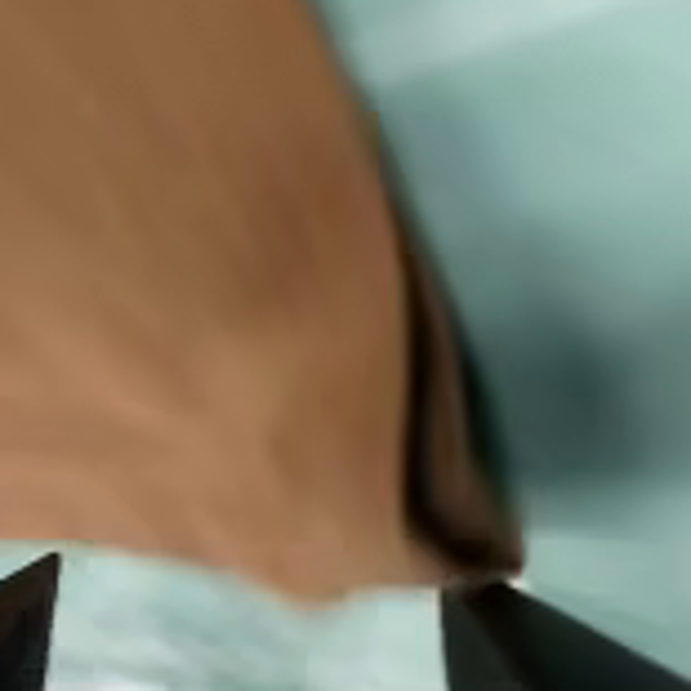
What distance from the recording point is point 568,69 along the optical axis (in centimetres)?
11.5

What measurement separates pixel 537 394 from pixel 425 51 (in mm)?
54

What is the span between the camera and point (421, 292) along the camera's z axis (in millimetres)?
140

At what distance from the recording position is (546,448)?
0.516 ft

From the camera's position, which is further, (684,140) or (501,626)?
(501,626)

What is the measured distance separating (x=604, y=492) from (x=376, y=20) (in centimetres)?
8.0

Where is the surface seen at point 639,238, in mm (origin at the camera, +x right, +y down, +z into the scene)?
(35, -13, 126)

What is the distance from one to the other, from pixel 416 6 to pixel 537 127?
20mm

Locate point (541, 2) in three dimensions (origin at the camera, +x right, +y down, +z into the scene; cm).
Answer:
(2.0, -3.6, 11.2)

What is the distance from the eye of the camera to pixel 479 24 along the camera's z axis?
116mm

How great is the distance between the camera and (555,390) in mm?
148

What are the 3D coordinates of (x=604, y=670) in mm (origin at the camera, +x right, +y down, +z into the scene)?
(35, 45, 143)

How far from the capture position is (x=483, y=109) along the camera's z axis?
0.402 ft

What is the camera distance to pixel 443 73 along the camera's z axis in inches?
4.77

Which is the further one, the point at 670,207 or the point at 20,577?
the point at 20,577

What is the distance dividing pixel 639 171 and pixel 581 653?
7.0cm

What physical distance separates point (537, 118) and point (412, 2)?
19mm

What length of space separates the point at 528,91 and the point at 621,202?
0.058 feet

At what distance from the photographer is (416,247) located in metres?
0.138

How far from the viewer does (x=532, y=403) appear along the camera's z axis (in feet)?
0.498
